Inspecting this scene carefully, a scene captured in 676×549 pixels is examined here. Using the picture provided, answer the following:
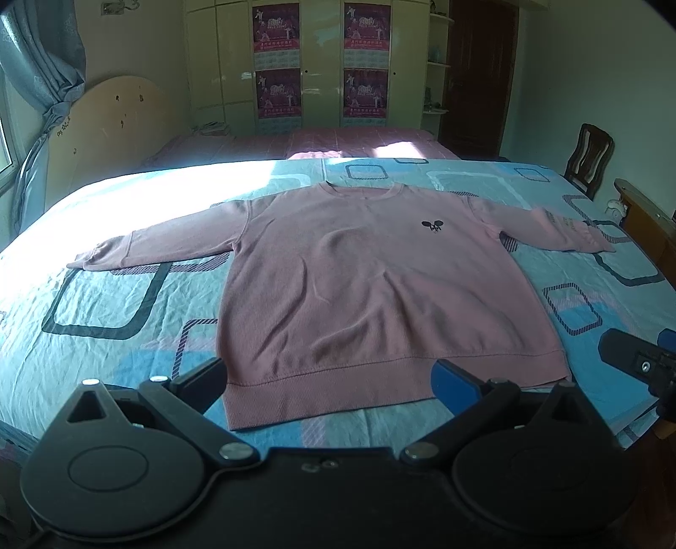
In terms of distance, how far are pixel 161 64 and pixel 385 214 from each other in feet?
7.363

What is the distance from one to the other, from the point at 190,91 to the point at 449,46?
2.621 meters

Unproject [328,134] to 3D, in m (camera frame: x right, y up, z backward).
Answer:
(-0.020, 1.020, -1.947)

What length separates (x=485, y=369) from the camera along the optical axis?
0.350 metres

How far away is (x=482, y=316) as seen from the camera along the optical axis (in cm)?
41.3

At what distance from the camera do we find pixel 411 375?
34.9 centimetres

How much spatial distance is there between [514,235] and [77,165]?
1681 millimetres

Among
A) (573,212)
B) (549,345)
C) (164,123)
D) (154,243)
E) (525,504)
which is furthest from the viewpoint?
(164,123)

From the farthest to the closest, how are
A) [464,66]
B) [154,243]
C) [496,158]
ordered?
[496,158]
[464,66]
[154,243]

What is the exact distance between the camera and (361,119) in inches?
101.51

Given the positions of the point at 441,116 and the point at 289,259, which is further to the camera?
the point at 441,116

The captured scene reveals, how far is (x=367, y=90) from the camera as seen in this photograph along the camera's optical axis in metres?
2.392

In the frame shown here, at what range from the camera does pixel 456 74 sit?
2.626 meters

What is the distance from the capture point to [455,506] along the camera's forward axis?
0.043m

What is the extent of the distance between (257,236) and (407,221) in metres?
0.295

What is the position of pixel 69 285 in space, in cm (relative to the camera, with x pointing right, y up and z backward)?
(-51.2, 0.3, -45.9)

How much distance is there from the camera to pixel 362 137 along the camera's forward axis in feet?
6.168

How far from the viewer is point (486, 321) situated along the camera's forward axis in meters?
0.406

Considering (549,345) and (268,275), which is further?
(268,275)

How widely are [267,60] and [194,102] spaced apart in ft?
2.532

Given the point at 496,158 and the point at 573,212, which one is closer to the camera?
the point at 573,212

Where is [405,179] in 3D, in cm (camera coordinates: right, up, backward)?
(19.5, 28.1, -78.0)

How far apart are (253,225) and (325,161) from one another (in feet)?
1.288
